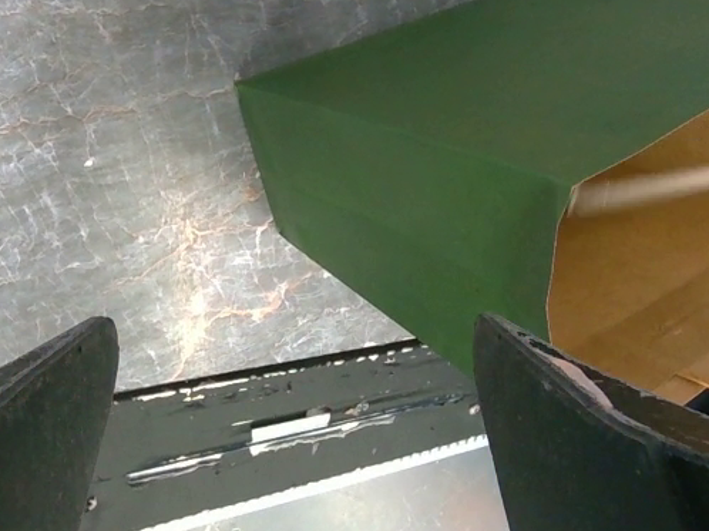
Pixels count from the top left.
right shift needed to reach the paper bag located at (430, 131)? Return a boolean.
True
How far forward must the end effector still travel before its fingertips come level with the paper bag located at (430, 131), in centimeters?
About 9.4 cm.
